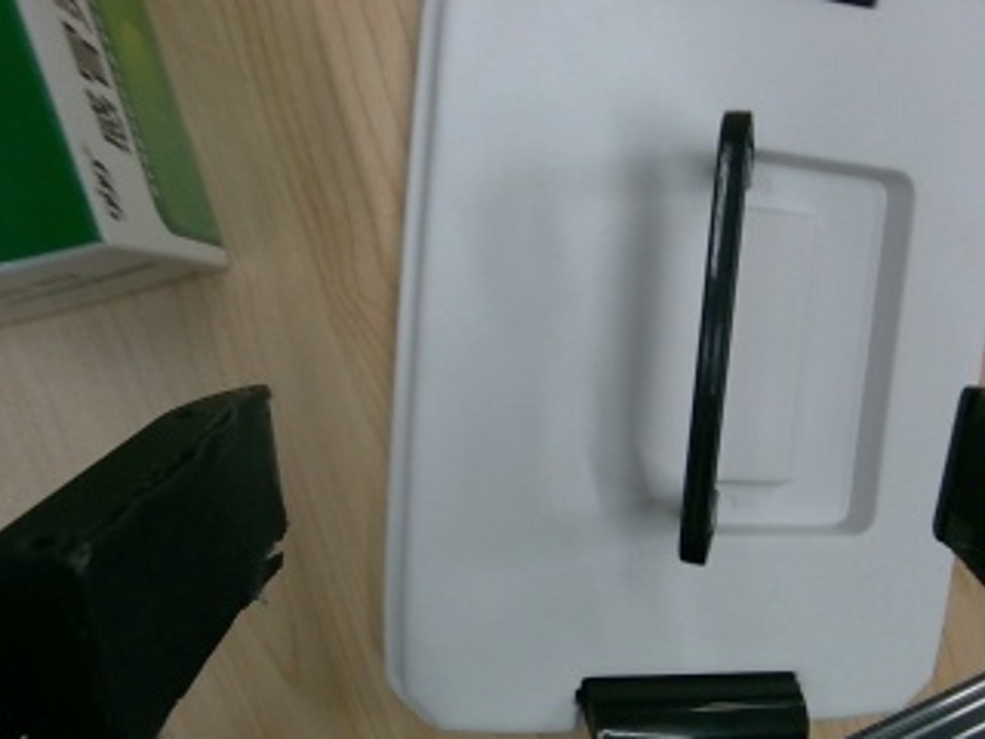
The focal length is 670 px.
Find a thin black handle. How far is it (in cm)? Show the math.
Pixel: (737, 121)
Edges: (692, 562), (740, 112)
Span in pixels = sqrt((740 - 692)^2 + (562 - 112)^2) = 453 px
Actual span: about 10.2 cm
Distance = focal length * actual span / span in pixels = 670 * 10.2 / 453 = 15.1 cm
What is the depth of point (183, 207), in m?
0.161
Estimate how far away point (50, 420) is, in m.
0.185
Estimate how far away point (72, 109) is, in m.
0.117
